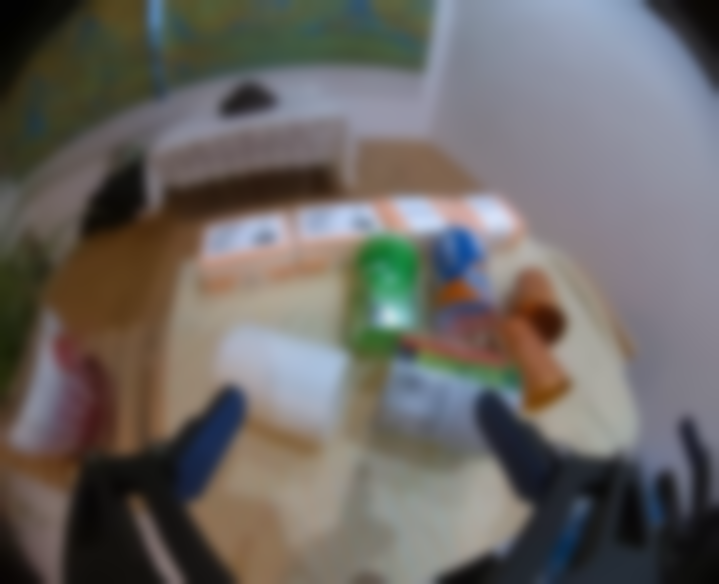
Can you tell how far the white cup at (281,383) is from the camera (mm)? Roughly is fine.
It's 164 mm away.

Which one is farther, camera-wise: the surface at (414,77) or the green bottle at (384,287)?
the surface at (414,77)

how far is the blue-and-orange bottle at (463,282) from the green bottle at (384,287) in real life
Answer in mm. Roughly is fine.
78 mm

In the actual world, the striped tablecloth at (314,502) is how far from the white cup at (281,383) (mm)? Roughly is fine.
roughly 107 mm

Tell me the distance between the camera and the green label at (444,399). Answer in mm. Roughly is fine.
Close to 157 mm.

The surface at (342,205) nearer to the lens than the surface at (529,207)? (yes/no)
yes

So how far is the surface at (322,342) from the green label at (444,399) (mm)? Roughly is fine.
I get 143 mm.

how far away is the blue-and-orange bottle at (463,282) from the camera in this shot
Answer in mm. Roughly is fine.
Estimated at 252 mm.

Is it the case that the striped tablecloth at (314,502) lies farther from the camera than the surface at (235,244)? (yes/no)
no

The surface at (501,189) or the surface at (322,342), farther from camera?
the surface at (501,189)

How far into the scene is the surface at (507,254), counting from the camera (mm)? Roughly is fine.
Estimated at 373 mm.

